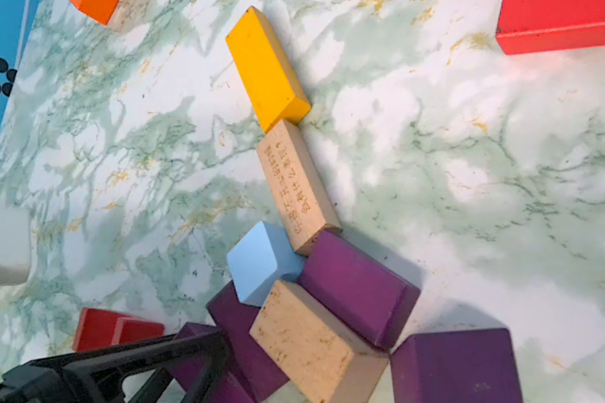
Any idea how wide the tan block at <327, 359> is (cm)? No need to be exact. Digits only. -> 3
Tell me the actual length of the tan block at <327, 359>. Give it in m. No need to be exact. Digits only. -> 0.06
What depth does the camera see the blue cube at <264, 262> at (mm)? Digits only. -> 257
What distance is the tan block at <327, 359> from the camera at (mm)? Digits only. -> 223
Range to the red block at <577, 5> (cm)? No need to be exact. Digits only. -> 21
